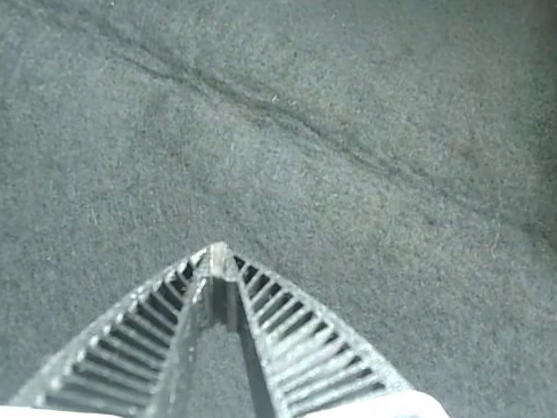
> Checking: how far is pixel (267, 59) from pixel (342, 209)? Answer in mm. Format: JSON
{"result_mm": 59}
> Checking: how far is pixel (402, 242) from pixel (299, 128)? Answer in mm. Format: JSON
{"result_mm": 51}
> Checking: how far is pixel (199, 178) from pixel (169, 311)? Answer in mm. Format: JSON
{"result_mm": 64}
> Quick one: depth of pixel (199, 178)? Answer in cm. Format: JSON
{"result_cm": 16.1}
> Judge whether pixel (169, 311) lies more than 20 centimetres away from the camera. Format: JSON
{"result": false}
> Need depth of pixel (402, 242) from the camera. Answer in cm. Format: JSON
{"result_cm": 17.2}
